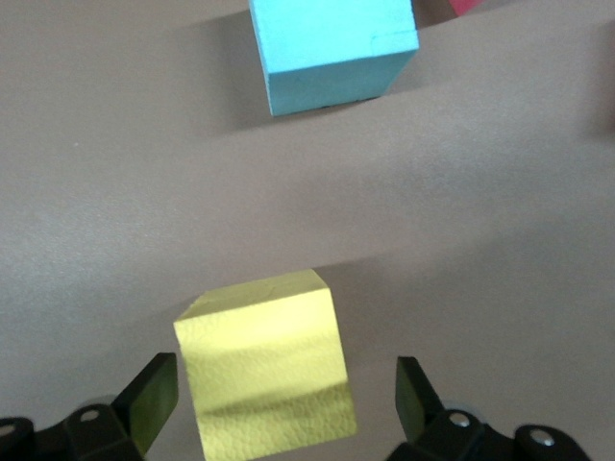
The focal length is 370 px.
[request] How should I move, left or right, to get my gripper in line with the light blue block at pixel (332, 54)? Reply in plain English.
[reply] I'm going with right.
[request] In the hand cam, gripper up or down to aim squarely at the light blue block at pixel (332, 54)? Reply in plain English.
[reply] That's a move up.
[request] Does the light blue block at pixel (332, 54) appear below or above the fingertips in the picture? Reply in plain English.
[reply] The light blue block at pixel (332, 54) appears above the fingertips in the picture.
